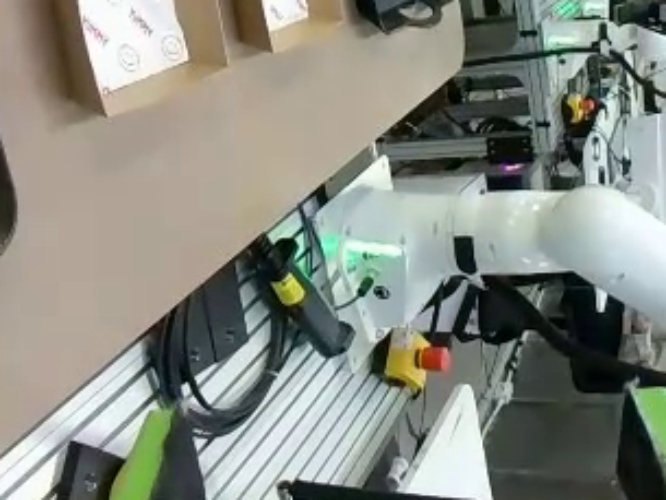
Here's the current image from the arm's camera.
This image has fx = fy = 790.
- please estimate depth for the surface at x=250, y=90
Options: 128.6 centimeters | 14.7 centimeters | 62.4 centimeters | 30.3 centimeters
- 62.4 centimeters
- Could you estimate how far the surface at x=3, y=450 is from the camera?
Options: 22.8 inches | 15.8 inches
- 15.8 inches
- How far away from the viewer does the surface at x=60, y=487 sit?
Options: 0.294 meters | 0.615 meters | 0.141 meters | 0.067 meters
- 0.615 meters
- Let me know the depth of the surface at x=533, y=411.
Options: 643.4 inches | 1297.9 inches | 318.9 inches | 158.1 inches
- 158.1 inches
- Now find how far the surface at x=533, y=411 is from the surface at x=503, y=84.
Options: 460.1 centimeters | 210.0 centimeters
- 210.0 centimeters
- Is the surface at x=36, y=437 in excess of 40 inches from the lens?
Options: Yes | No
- No
